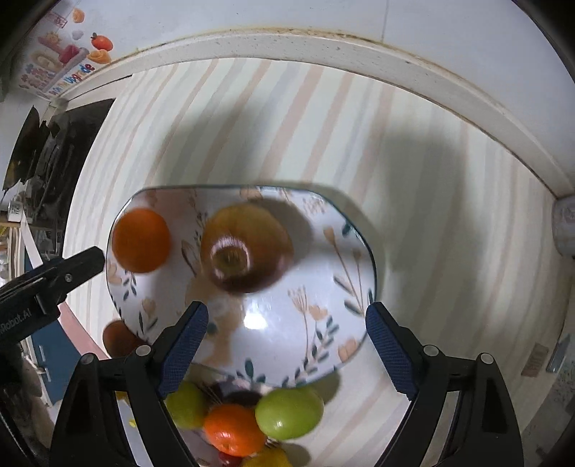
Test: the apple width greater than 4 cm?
yep
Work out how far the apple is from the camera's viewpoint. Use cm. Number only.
12.5
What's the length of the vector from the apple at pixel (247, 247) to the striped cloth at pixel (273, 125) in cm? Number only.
13.6
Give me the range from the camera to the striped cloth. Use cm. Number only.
19.4
